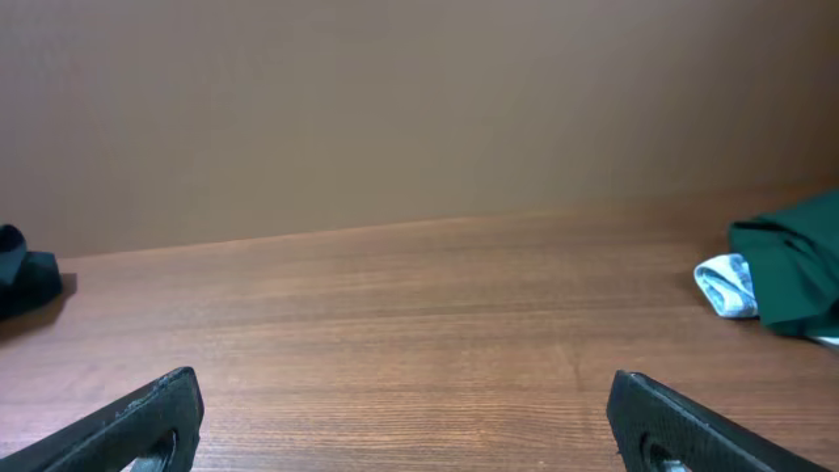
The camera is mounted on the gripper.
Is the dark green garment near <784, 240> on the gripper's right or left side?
right
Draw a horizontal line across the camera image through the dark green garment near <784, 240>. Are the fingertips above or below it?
below
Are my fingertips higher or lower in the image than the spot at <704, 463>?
higher
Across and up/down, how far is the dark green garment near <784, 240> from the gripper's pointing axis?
right: 31.2 cm / down: 8.1 cm
